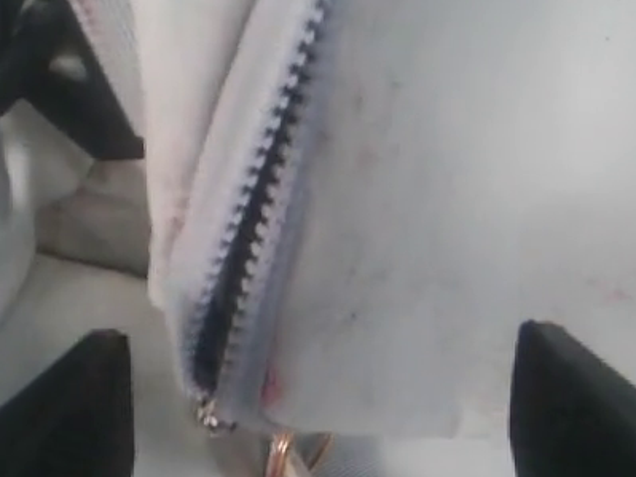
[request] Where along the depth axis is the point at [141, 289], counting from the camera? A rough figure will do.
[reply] Around 19 cm.
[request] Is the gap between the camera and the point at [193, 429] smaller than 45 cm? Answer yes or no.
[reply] yes
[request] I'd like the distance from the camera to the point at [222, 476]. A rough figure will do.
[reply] I'd say 21 cm.
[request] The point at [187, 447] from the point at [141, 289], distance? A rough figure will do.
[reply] It's about 4 cm.
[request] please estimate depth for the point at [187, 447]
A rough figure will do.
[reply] 21 cm, roughly.
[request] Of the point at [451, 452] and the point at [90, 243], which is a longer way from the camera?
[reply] The point at [451, 452] is deeper.
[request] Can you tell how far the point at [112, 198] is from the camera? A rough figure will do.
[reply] It's 18 cm away.
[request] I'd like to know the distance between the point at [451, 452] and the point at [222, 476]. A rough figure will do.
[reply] Approximately 8 cm.
